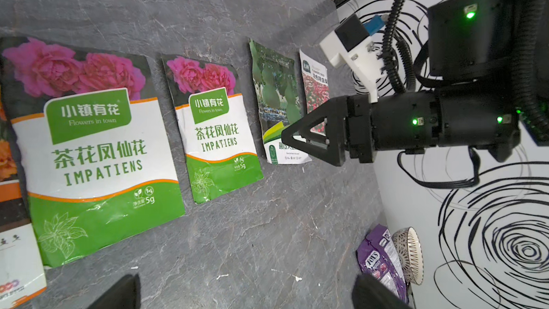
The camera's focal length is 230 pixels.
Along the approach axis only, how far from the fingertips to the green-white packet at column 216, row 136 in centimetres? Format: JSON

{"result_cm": 18.0}

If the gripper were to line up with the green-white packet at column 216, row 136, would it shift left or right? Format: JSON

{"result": "left"}

